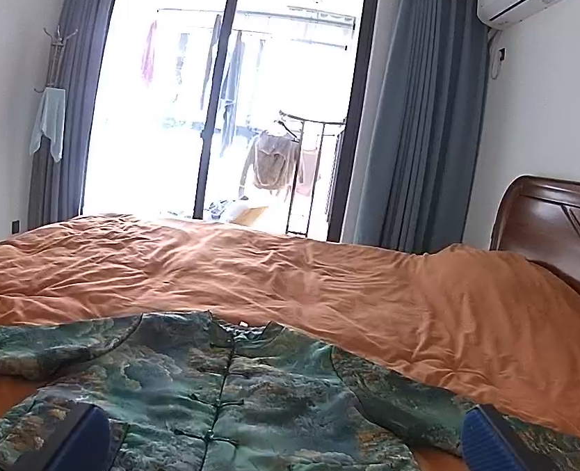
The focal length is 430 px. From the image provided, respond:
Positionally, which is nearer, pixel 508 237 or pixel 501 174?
pixel 508 237

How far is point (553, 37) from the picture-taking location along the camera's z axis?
1.79 metres

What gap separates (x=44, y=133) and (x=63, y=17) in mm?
926

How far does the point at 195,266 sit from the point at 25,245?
22.87 inches

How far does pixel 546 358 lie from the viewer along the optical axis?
0.89m

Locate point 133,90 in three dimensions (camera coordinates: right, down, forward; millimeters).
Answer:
(-1165, -1120, 2964)

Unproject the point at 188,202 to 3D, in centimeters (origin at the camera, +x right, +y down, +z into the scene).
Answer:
(-74.3, -25.1, 307.9)

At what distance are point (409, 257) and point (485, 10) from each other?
179.2cm

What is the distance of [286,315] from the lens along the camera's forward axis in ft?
3.35

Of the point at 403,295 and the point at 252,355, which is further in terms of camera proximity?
the point at 403,295

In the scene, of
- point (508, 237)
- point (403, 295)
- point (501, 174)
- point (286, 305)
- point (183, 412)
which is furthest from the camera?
point (501, 174)

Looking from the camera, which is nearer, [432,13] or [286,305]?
[286,305]

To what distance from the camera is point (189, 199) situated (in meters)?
3.07

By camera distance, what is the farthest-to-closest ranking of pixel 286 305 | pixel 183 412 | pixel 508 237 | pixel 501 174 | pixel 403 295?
pixel 501 174 > pixel 508 237 > pixel 403 295 > pixel 286 305 > pixel 183 412

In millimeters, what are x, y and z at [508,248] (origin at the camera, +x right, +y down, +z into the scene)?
(1085, 45, 1934)

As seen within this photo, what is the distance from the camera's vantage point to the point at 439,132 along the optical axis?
2.67 m

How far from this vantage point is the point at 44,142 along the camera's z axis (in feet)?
8.10

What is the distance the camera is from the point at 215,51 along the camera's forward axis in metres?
2.86

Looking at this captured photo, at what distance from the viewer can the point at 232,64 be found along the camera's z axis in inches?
119.53

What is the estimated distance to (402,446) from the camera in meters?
0.54

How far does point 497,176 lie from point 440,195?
0.45m

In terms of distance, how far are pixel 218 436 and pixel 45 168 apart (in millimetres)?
2705

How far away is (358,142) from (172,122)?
4.444 feet
